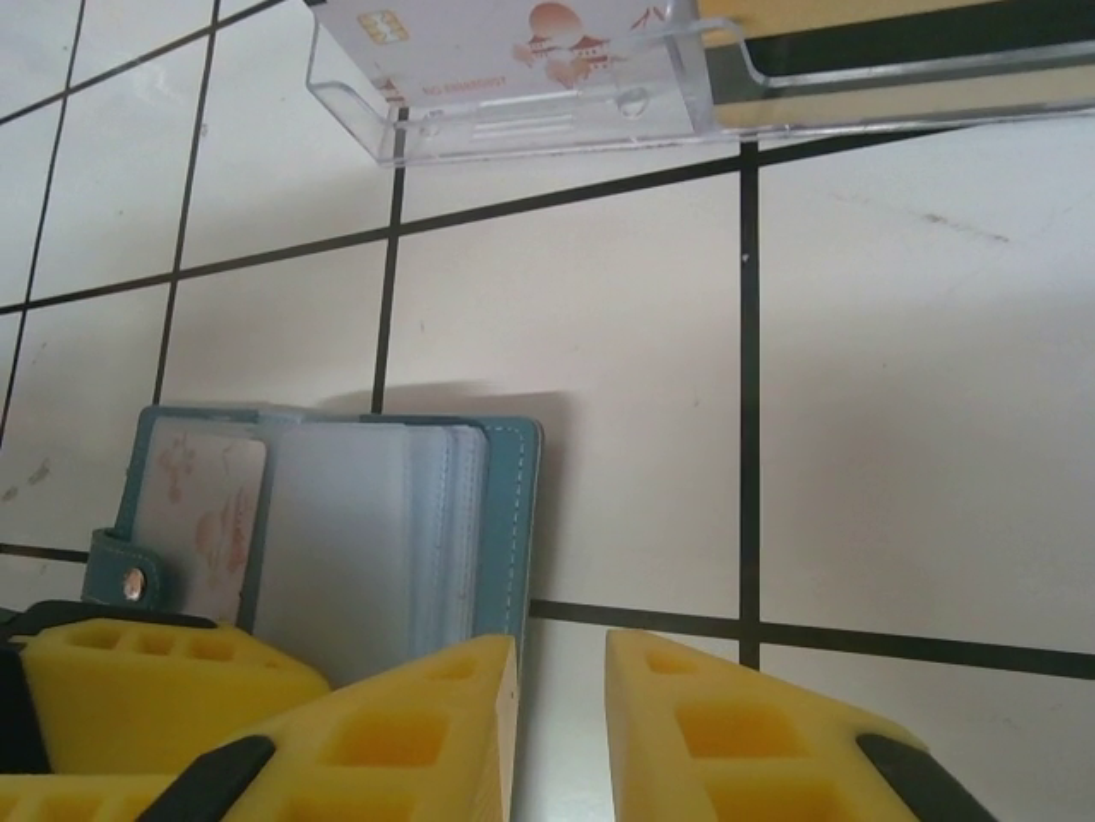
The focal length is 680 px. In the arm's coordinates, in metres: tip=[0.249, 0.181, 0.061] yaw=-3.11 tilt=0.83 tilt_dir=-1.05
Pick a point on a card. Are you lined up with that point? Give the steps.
Card: pixel (202, 478)
Spot straight below the gripper: (677, 641)
Offset right in the image ≈ -0.136 m
Offset up in the image ≈ 0.043 m
Image right, in the arm's axes = (cos(yaw), sin(yaw)) = (cos(-3.11), sin(-3.11)) = (-1.000, -0.032)
Image up, in the arm's axes = (-sin(yaw), cos(yaw)) = (0.032, -1.000)
Move = offset right * image right + offset up * image up = -0.136 * (-1.000, -0.032) + 0.043 * (0.032, -1.000) = (0.137, -0.039) m
Target = tip + move = (0.249, 0.181) + (0.137, -0.039) = (0.386, 0.142) m
Distance to move = sqrt(0.137^2 + (-0.039)^2) = 0.142 m
Lined up (within 0.02 m)? 0.142 >= 0.02, so no
